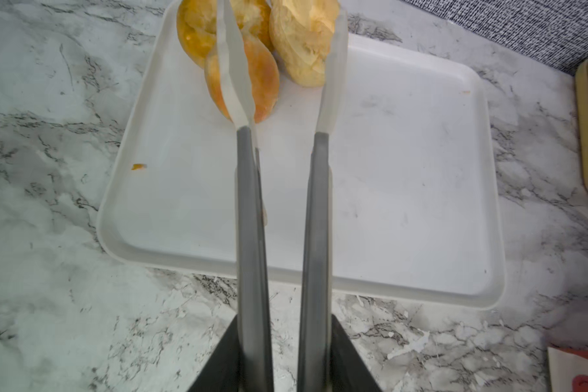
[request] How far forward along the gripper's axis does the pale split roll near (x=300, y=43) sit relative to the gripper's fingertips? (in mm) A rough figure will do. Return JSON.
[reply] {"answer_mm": 173}
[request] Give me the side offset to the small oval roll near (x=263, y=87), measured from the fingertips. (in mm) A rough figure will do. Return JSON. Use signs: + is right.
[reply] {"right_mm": -15}
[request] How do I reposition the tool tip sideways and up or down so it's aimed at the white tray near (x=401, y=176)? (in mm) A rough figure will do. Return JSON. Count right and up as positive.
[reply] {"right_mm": 129, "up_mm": 3}
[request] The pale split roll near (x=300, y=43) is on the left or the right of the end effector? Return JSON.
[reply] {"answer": "right"}
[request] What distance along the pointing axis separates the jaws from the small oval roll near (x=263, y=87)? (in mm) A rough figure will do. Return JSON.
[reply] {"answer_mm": 144}
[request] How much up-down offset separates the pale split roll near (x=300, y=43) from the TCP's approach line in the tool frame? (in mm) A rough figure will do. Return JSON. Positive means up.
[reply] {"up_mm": 117}
